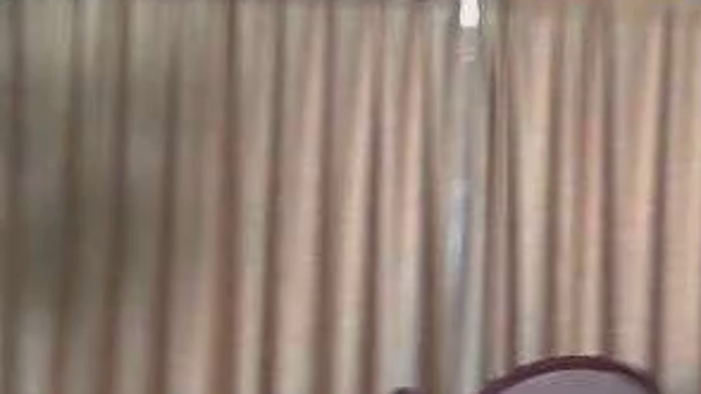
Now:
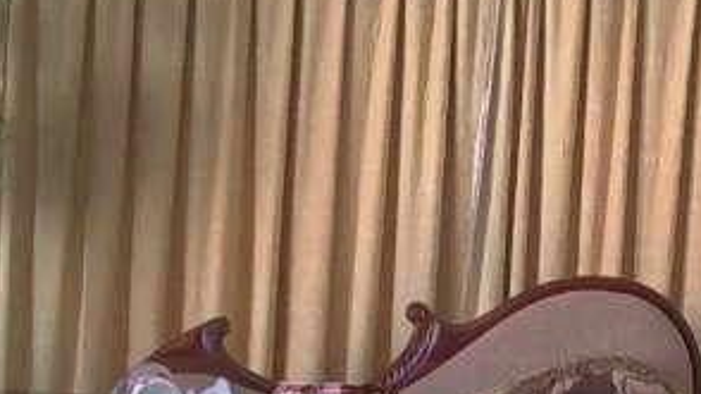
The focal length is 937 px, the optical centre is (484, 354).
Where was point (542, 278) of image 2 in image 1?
[523, 359]
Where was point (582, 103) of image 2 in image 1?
[556, 188]
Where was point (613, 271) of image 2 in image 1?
[593, 348]
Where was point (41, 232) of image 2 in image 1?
[27, 330]
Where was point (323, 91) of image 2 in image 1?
[303, 185]
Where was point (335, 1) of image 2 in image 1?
[313, 98]
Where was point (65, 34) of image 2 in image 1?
[51, 139]
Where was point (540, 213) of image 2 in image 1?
[519, 295]
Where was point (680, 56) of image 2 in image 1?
[648, 139]
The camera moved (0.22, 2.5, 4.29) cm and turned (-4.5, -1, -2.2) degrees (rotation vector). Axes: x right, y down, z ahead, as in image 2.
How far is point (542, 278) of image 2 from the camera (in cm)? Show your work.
In image 1: (523, 359)
Lens distortion: small
Without the rotation = (523, 359) rotated by (4.5, 1, 2.2) degrees = (541, 287)
Parallax in y = 287 − 278 = 9 px, too small to triangulate
Depth ≈ 316.8 cm
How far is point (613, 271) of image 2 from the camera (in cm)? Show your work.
In image 1: (593, 348)
Lens distortion: small
Without the rotation = (593, 348) rotated by (4.5, 1, 2.2) degrees = (612, 279)
Parallax in y = 279 − 271 = 8 px, too small to triangulate
Depth ≈ 315.1 cm
